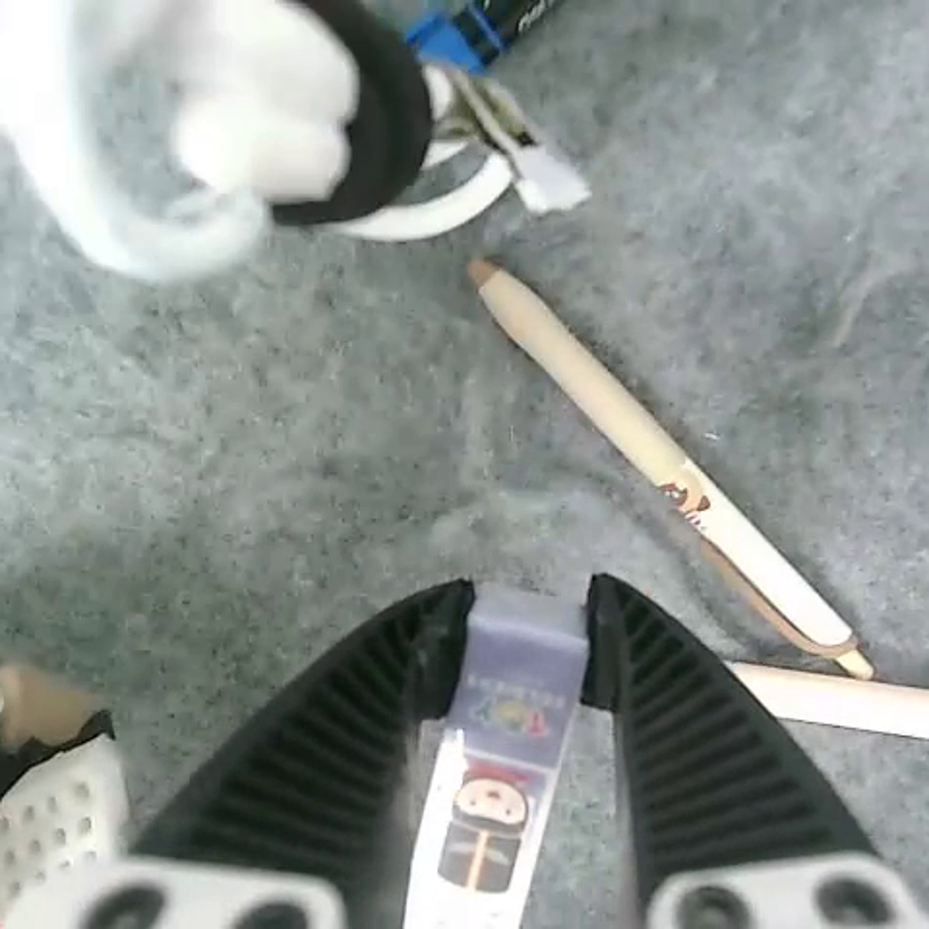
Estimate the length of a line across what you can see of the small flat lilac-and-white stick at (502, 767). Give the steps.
Physical size: about 1.7 cm
Endpoints: (437, 752), (556, 780)
Size in the image = sqrt((556 - 437)^2 + (780 - 752)^2) = 122 px
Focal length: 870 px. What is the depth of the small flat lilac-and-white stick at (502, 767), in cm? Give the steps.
Depth = focal length * physical size / size in the image = 870 * 1.7 / 122 = 12.1 cm
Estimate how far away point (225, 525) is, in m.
0.226
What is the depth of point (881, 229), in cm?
19.9
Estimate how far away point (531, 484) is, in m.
0.221
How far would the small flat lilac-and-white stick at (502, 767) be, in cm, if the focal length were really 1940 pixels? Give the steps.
Depth = focal length * physical size / size in the image = 1940 * 1.7 / 122 = 27.0 cm
